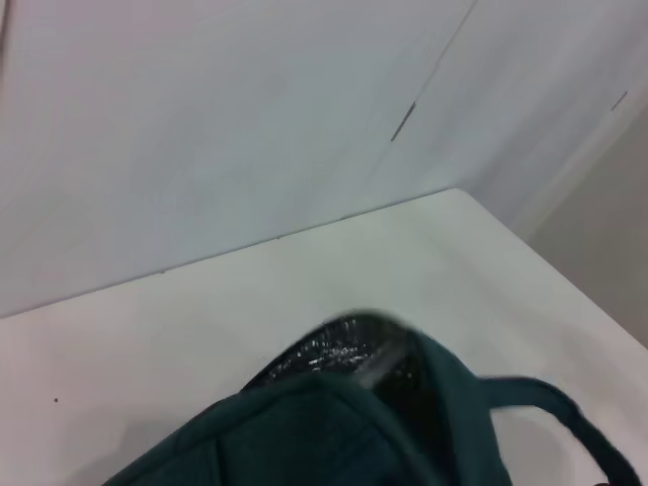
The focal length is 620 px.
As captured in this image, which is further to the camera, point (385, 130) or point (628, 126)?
point (628, 126)

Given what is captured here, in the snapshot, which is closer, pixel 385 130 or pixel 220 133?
pixel 220 133

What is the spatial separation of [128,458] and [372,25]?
1.055 ft

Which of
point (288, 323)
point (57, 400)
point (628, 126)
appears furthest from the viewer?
point (628, 126)

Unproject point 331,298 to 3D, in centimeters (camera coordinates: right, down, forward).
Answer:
(1.3, 4.8, 56.5)

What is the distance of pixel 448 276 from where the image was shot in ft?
2.252

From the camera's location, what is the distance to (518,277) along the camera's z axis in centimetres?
76.1

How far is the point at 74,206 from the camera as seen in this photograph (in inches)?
14.29

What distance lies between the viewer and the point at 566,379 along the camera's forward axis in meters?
0.647

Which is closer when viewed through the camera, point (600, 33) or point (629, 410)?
point (629, 410)

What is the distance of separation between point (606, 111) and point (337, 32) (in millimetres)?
924

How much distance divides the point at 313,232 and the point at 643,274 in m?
1.237

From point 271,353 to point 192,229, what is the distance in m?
0.115

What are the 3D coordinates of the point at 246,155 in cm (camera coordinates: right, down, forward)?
(-5.1, -6.5, 44.5)

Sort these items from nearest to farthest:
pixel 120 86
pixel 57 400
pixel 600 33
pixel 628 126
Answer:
pixel 120 86, pixel 57 400, pixel 600 33, pixel 628 126

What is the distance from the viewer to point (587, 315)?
30.31 inches

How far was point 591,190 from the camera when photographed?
5.176ft

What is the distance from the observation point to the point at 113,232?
0.407m

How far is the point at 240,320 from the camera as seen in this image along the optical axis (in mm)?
491

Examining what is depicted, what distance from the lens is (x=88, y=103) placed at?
12.30 inches

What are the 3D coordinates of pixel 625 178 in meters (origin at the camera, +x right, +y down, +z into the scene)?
(0.748, -0.163, 1.516)

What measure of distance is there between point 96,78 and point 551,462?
1.559ft

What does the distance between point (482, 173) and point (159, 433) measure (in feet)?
2.156
